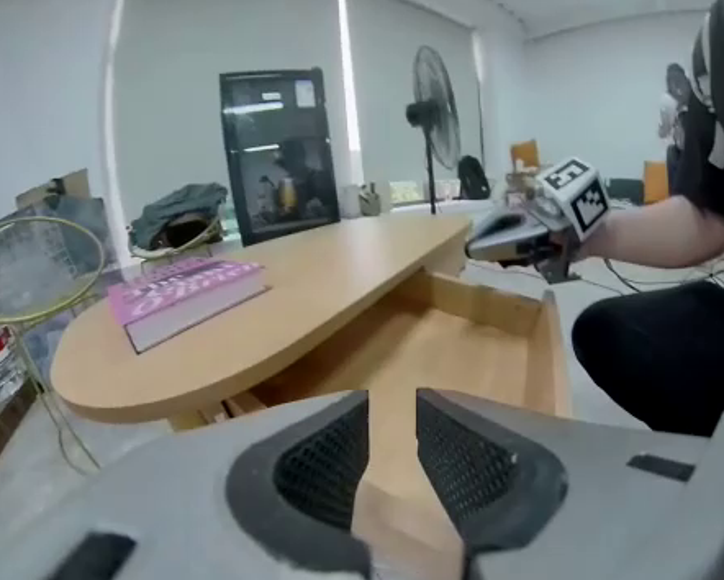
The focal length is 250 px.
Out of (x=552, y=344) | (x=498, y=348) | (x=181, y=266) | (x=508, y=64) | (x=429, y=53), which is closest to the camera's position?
(x=552, y=344)

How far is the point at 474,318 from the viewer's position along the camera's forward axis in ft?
1.254

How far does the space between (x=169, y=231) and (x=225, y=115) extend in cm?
62.9

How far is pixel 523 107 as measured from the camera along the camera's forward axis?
2350 mm

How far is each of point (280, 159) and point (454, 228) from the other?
2.200 ft

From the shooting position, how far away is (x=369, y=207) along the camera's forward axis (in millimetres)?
1805

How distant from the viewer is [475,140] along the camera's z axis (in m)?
2.410

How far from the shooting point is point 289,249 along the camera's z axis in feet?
1.778

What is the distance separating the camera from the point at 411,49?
1748 millimetres

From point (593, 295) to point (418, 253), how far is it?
1231 millimetres

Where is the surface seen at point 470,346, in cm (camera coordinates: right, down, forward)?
(15.6, 8.4, 33.4)

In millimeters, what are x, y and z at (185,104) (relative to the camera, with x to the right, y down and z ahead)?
(-1207, -1190, 1207)

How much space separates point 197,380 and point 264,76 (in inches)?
40.02

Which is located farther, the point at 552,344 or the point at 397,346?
the point at 397,346

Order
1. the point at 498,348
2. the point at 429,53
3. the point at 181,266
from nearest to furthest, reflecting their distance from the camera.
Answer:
the point at 498,348 → the point at 181,266 → the point at 429,53

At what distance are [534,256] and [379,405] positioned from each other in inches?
10.60

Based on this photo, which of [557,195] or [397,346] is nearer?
[557,195]

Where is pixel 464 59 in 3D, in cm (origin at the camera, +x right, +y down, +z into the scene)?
(113.3, -267.9, 201.7)

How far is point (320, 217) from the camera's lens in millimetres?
941

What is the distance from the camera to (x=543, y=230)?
24.9 centimetres

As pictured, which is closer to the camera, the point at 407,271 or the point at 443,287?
the point at 407,271

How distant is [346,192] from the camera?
1.761m

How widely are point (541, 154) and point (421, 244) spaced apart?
134.61 inches
